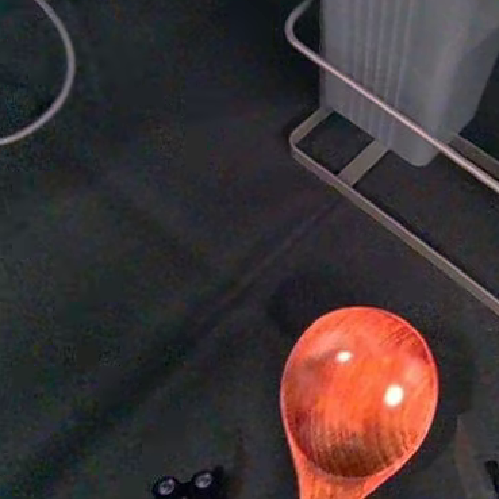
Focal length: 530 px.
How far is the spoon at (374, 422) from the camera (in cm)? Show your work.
Real span ≈ 5.8 cm
Edge pixels: (286, 432), (434, 417)
Span in the image = √((434 − 286)² + (432 − 417)²) = 149 px
Distance from the camera = focal length × real span ÷ span in the image = 530 × 5.8 ÷ 149 = 20.6 cm
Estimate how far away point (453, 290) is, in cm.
25.2
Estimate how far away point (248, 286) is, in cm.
25.6
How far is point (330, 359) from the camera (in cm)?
22.0
